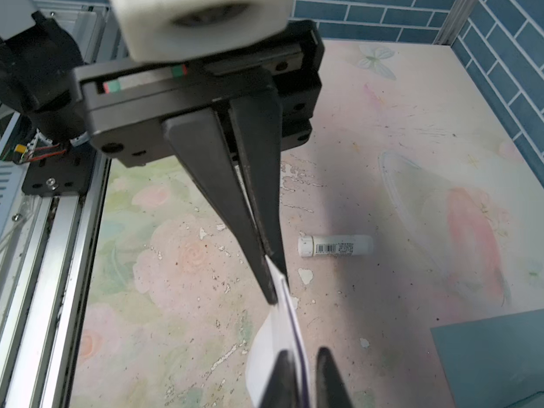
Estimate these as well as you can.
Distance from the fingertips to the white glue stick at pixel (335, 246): twenty-nine centimetres.
